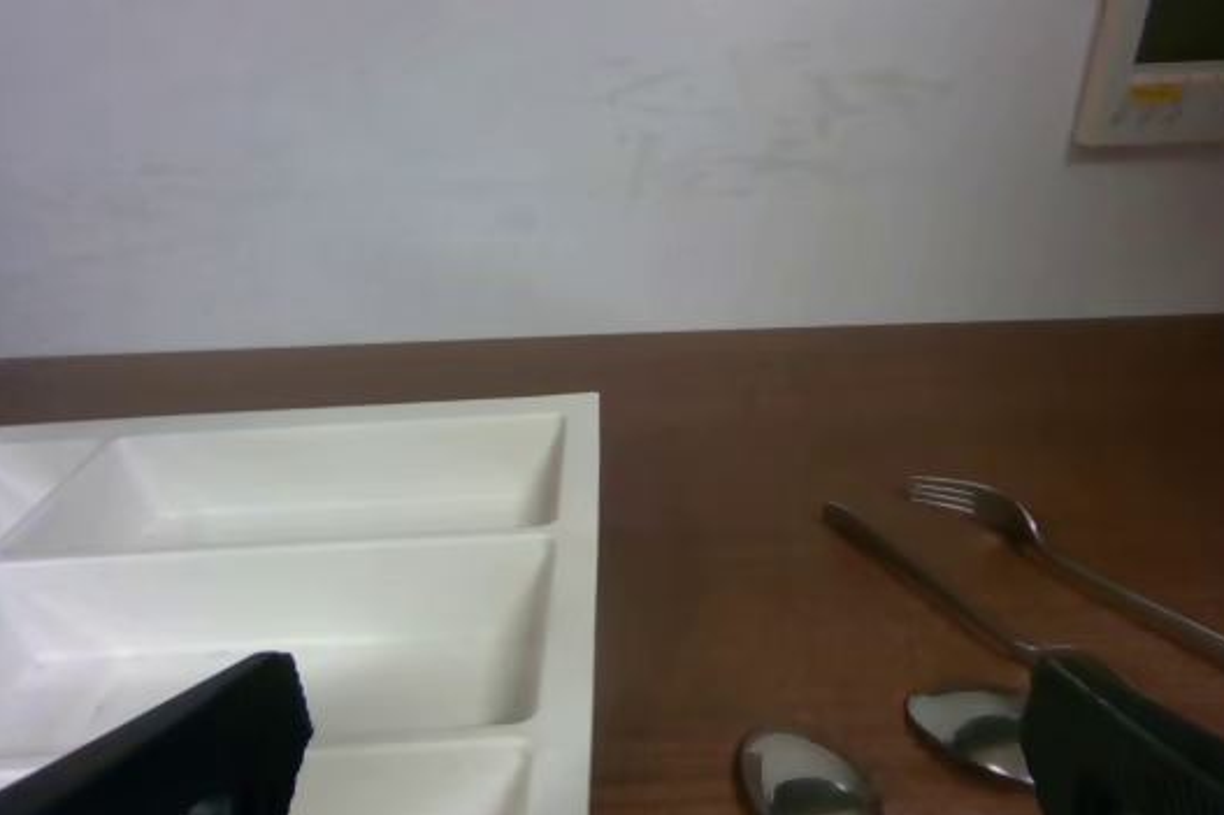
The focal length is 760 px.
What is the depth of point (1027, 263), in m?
0.594
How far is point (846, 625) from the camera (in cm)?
33.4
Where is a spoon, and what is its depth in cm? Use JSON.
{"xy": [814, 797], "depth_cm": 26.3}
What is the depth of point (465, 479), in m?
0.416
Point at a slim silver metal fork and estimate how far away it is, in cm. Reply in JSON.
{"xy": [965, 498], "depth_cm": 41.0}
